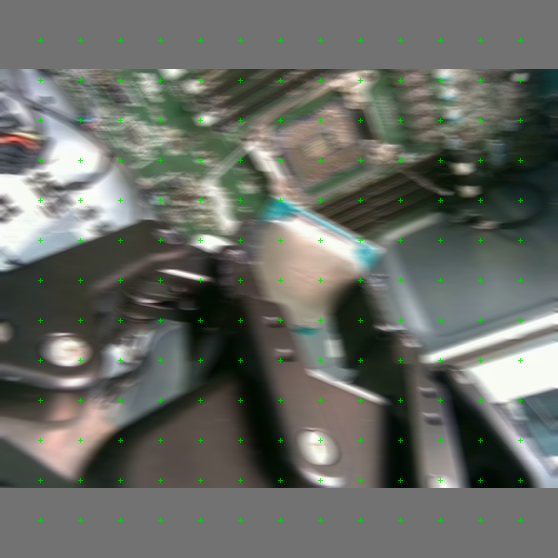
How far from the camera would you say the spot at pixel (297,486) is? 5.8 cm
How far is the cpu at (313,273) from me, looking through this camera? 14.0 cm
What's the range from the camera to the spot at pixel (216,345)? 9.8 cm
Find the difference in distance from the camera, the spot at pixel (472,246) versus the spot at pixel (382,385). 16.6 cm
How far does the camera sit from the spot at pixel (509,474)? 8.6 cm
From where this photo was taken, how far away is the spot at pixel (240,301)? 9.2 cm
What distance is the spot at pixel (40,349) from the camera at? 6.0 cm
